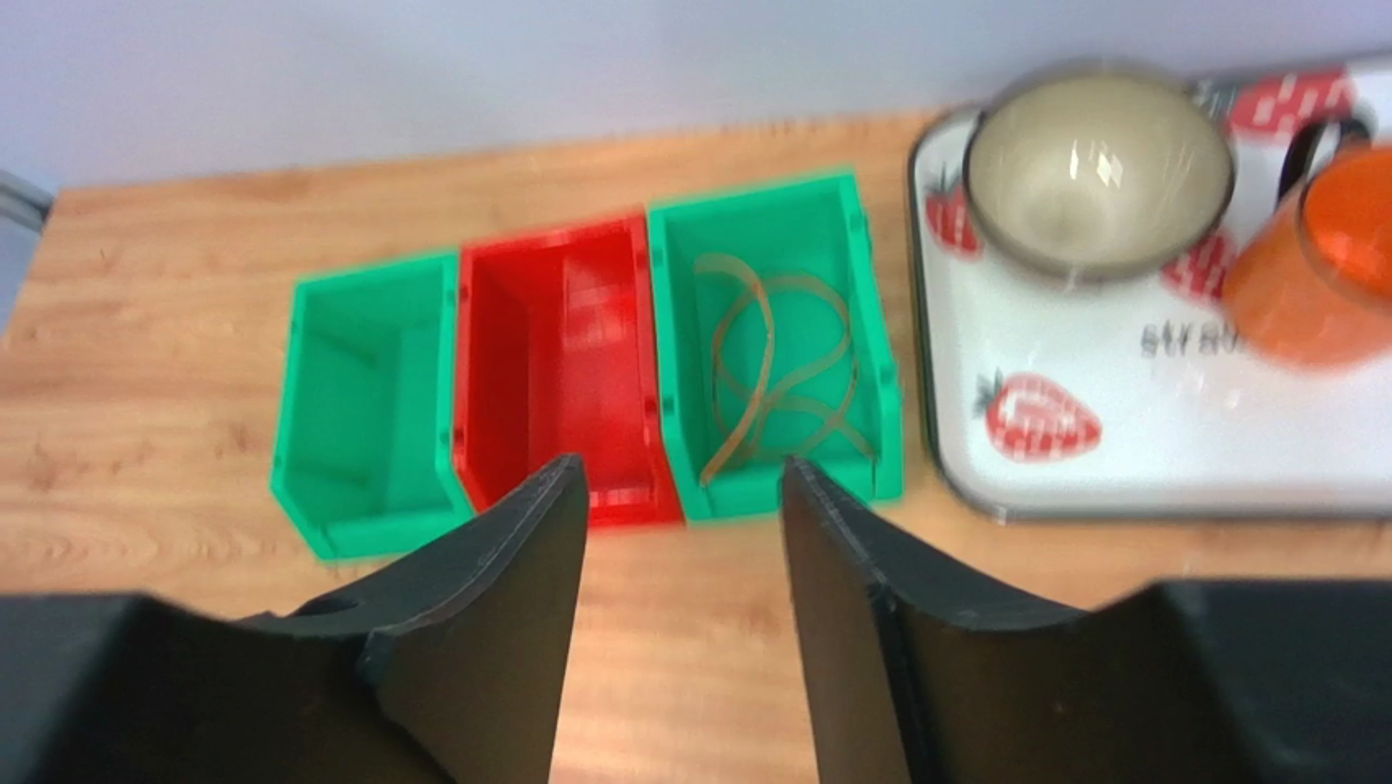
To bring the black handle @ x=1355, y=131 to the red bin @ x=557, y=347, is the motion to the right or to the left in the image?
left
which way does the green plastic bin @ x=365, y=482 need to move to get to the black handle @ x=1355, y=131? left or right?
right
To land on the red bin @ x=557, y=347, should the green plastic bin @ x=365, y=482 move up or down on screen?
up
